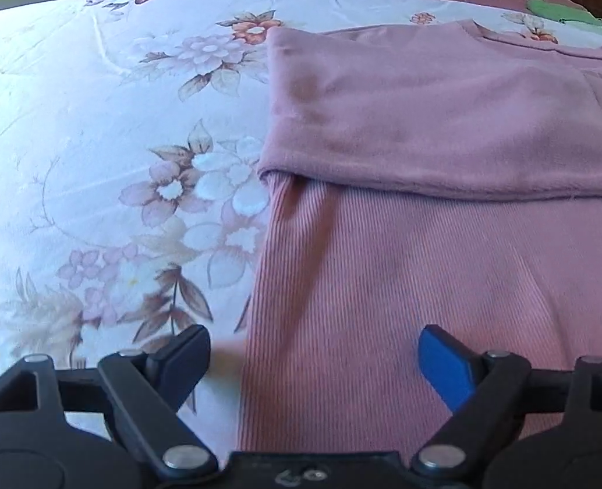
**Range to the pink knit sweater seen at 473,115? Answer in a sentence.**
That's 24.2 cm.

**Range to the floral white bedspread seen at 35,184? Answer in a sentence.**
That's 21.7 cm.

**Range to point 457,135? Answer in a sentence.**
That's 22.9 cm.

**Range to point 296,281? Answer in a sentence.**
That's 16.7 cm.

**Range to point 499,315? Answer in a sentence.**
That's 15.1 cm.

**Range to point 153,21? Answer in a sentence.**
That's 38.3 cm.

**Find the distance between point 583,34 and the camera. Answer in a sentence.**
The camera is 37.9 cm from point 583,34.

